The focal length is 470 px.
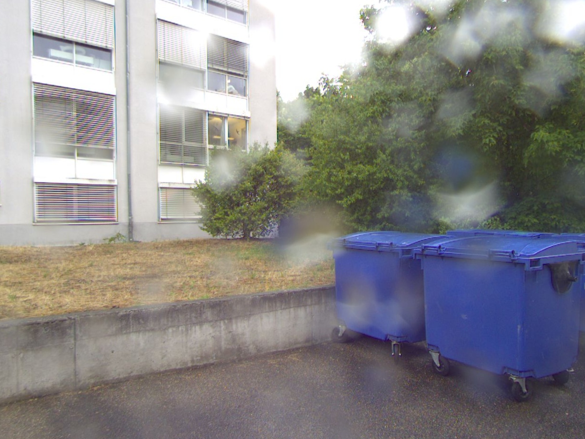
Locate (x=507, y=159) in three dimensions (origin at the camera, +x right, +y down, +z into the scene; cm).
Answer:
(436, -116, 970)

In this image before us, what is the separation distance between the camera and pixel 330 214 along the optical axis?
1081cm

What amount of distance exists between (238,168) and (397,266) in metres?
10.7

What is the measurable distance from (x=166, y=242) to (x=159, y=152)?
586 centimetres

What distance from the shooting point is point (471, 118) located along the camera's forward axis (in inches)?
335

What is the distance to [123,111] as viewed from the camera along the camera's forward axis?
55.1ft

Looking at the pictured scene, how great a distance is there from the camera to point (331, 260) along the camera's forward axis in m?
5.76

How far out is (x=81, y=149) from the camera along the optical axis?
1589 centimetres

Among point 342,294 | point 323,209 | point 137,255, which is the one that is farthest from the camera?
point 323,209

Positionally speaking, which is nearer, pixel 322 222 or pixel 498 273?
pixel 498 273

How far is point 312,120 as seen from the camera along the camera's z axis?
1125cm

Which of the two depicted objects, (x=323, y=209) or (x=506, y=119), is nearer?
(x=506, y=119)

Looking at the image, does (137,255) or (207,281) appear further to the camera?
(137,255)

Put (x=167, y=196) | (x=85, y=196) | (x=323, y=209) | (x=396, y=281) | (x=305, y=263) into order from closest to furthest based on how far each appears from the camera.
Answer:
(x=396, y=281)
(x=305, y=263)
(x=323, y=209)
(x=85, y=196)
(x=167, y=196)

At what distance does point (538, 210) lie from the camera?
30.6 feet

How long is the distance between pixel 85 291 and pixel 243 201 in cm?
916

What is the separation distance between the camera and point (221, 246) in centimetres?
1222

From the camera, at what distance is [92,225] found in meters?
15.9

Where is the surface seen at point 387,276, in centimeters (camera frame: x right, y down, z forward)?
(100, 59, 501)

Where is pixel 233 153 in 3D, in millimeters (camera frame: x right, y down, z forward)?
(-1900, -2015, 14816)

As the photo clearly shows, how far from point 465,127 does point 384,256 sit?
452 cm

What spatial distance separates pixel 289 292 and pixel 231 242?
25.5 feet

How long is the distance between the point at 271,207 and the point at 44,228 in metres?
7.49
